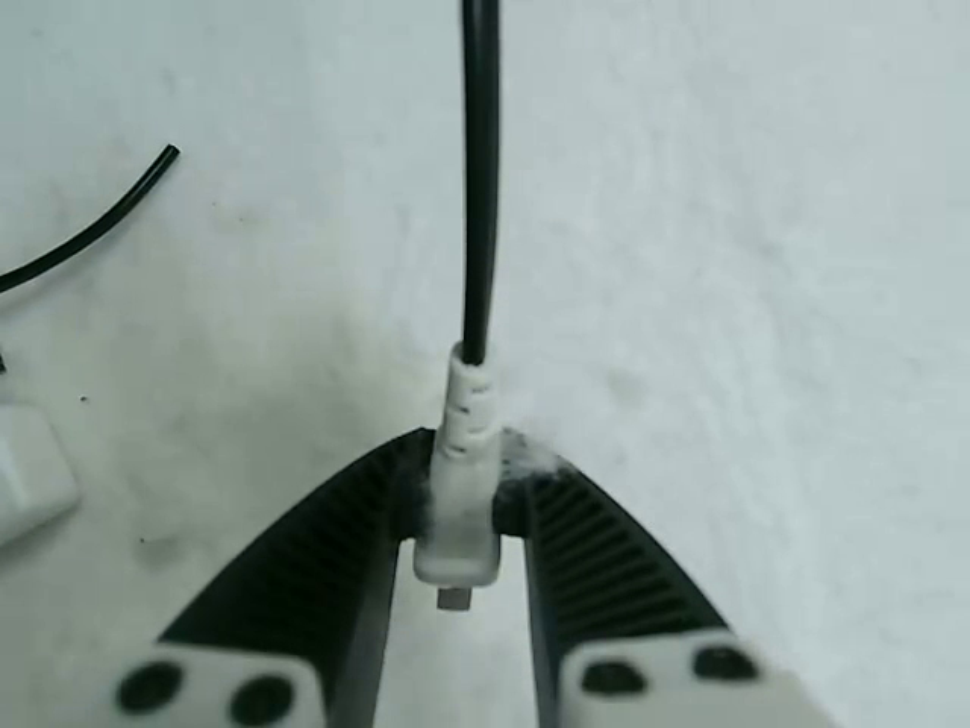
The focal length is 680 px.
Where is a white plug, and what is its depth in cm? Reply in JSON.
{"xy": [456, 549], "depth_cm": 12.5}
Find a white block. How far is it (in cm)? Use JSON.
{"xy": [38, 489], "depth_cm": 17.0}
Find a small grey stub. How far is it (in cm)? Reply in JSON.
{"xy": [456, 602], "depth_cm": 13.8}
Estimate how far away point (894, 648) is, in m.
0.16
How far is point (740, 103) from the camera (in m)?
0.18
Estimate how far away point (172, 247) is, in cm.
18.4
